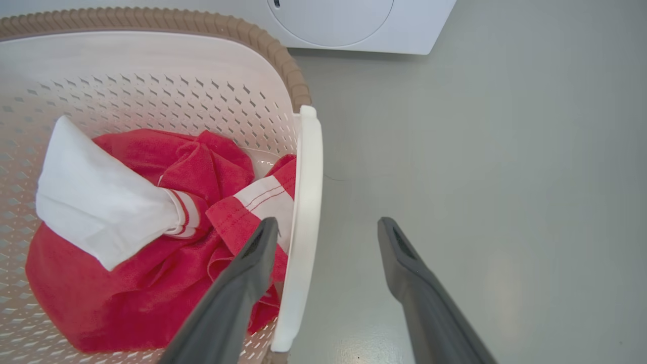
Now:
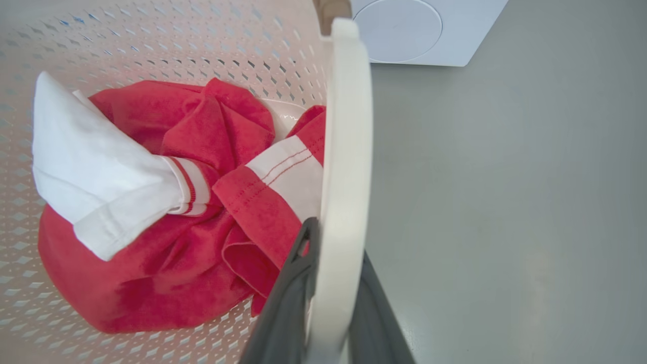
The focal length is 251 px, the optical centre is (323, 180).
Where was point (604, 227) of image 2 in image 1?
[504, 248]
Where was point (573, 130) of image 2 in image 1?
[474, 176]
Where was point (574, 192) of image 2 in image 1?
[480, 221]
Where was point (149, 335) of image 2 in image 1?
[127, 355]
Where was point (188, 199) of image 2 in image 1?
[183, 222]
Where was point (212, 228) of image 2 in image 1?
[199, 248]
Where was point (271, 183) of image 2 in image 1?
[252, 209]
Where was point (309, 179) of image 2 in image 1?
[282, 208]
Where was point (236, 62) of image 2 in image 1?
[225, 119]
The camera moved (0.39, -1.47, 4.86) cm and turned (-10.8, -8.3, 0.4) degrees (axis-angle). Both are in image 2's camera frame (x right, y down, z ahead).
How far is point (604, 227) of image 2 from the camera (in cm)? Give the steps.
Same point in image 1: (504, 248)
Lens distortion: too large to triangulate
Depth ≈ 18.7 cm
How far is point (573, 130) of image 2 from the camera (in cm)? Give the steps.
Same point in image 1: (474, 176)
Lens distortion: too large to triangulate
Depth ≈ 19.2 cm
